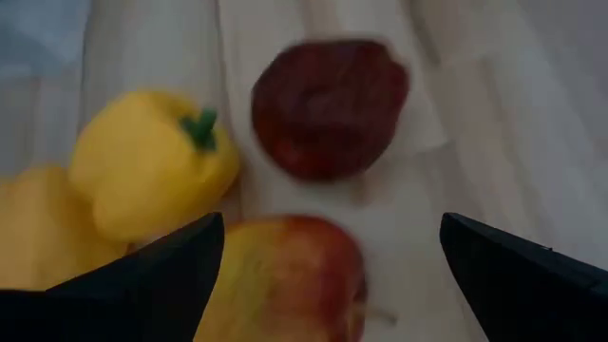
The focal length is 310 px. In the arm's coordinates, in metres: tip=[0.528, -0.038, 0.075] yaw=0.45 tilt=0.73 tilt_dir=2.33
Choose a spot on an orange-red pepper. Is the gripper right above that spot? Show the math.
Orange-red pepper: pixel (286, 279)
Going straight down, the gripper lands at: (346, 234)
Error right in the picture ≈ -0.020 m
Error up in the picture ≈ -0.018 m
Picture right, in the arm's axes = (cos(yaw), sin(yaw)) = (cos(0.45), sin(0.45)) = (0.900, 0.435)
Picture up, in the arm's axes = (-sin(yaw), cos(yaw)) = (-0.435, 0.900)
Move = error right × picture right + error up × picture up = -0.020 × (0.900, 0.435) + (-0.018) × (-0.435, 0.900) = (-0.010, -0.025) m
Target = tip + move = (0.528, -0.038) + (-0.010, -0.025) = (0.518, -0.063) m
Distance to move = √((-0.010)² + (-0.025)²) = 0.027 m
Lined up (within 0.02 m)? 0.027 ≥ 0.02, so no
